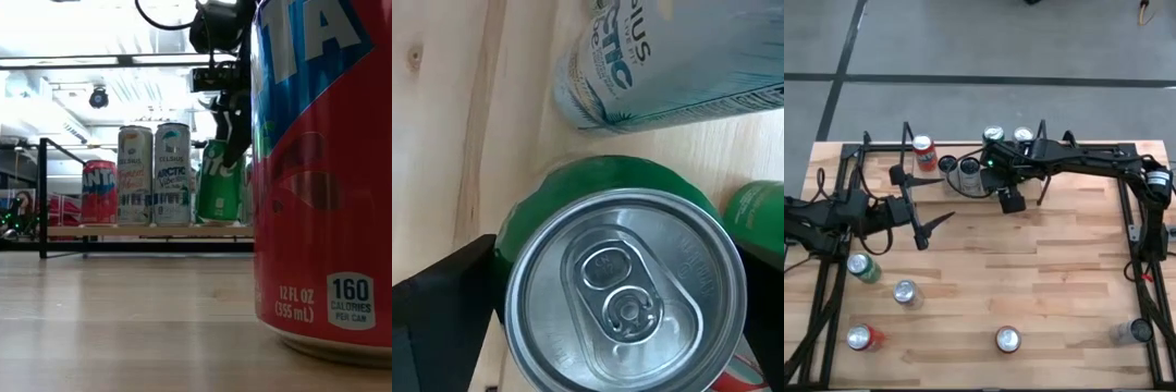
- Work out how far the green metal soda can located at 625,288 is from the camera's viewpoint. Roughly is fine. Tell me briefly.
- 0.08 metres, roughly.
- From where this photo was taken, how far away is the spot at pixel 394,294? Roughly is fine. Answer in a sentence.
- It's roughly 0.07 metres from the lens.
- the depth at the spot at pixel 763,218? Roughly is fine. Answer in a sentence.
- It's about 0.21 metres away.
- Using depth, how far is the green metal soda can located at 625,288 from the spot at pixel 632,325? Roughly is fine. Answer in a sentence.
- They're about 0.01 metres apart.
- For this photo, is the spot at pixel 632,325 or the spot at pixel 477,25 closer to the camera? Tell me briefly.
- The spot at pixel 632,325, by the look of it.
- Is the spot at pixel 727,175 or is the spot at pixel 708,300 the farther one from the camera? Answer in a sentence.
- The spot at pixel 727,175 is more distant.
